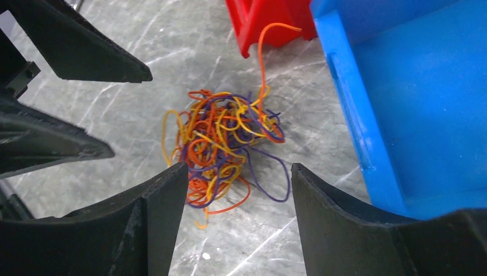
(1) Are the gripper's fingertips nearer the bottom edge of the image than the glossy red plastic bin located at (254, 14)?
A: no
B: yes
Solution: B
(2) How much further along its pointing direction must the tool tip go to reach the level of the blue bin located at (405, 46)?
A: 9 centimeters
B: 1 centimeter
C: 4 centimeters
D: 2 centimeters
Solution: A
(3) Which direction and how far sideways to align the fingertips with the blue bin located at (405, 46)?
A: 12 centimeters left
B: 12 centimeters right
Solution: B
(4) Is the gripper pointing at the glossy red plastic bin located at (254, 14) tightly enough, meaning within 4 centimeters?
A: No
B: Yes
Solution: A
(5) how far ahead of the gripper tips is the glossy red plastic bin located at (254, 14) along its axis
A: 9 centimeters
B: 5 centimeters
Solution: A
